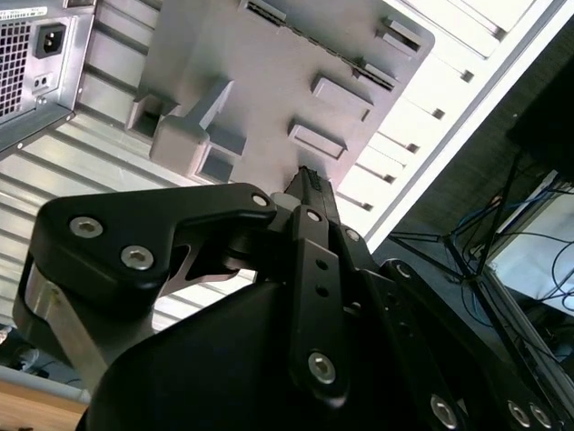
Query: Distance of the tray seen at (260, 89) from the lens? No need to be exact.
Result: 13in.
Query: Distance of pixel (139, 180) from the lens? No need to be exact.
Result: 15in.
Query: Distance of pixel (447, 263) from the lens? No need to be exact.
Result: 54in.
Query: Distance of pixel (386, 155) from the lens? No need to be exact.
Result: 14in.
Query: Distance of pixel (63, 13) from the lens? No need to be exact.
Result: 10in.
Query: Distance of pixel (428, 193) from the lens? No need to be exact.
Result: 50in.
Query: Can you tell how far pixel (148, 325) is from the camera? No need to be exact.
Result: 3in.
